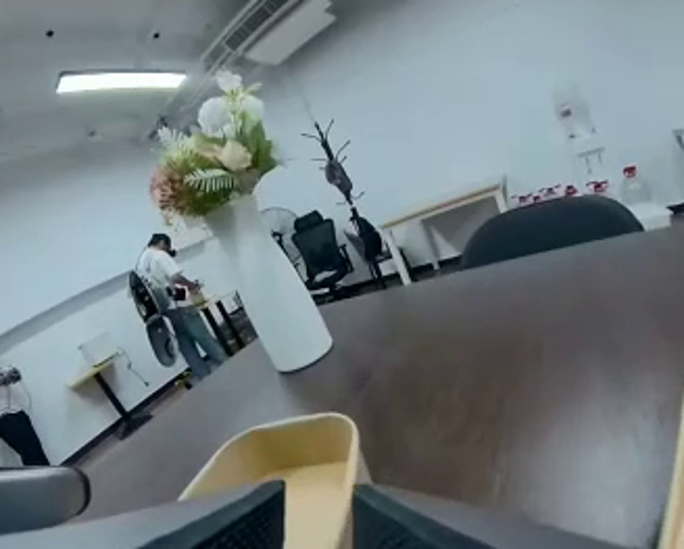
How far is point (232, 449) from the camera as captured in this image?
192mm

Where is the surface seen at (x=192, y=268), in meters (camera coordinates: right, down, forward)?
(-1.825, -0.116, 3.656)

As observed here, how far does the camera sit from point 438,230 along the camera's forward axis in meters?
3.23

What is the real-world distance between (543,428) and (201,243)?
4191 mm

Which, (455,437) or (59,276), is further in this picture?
(59,276)

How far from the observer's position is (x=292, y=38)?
2776mm

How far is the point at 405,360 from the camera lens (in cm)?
30.8

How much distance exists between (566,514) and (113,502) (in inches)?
15.83

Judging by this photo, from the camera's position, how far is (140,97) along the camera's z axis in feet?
9.69

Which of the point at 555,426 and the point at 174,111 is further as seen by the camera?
the point at 174,111

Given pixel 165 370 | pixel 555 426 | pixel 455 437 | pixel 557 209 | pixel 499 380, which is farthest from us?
pixel 165 370

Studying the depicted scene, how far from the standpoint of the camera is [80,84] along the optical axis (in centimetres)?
177.8

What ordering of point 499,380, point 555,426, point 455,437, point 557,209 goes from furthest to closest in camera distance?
point 557,209
point 499,380
point 455,437
point 555,426

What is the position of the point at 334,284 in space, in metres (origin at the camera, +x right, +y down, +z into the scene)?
(-0.074, 0.106, 3.265)

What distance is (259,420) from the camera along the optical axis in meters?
0.30

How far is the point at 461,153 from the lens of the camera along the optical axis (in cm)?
282.3

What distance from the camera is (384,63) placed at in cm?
287.1

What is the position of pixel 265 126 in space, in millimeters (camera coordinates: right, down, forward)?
(-907, -1855, 3755)

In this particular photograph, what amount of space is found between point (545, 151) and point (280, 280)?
2928 millimetres

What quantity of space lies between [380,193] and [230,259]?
3119mm

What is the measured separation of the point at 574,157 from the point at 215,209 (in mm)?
2977

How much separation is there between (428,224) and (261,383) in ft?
10.18

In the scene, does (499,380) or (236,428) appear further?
(236,428)
